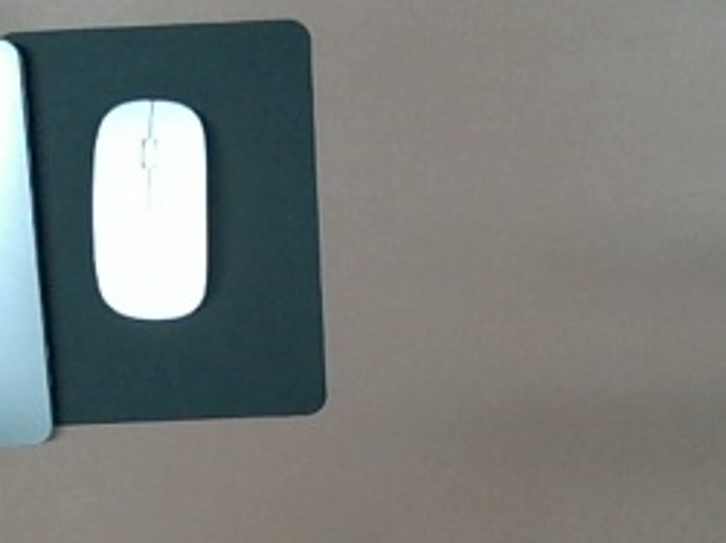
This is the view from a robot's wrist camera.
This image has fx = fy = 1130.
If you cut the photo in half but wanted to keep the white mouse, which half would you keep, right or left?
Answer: left
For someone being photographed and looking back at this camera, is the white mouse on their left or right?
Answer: right
